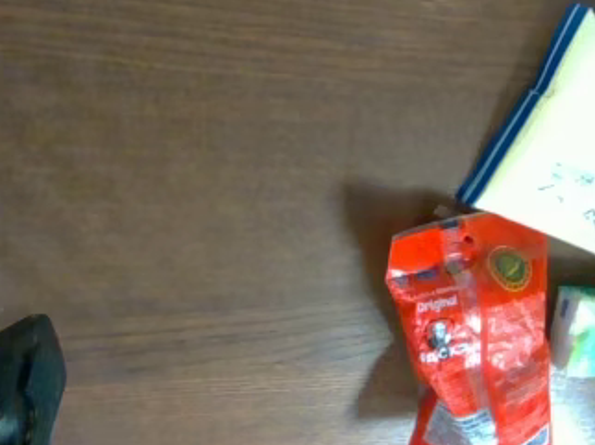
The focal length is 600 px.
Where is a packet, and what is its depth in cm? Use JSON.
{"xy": [466, 263], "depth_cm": 34.5}
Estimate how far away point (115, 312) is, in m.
0.332
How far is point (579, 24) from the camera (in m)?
0.374
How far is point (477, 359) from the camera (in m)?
0.340
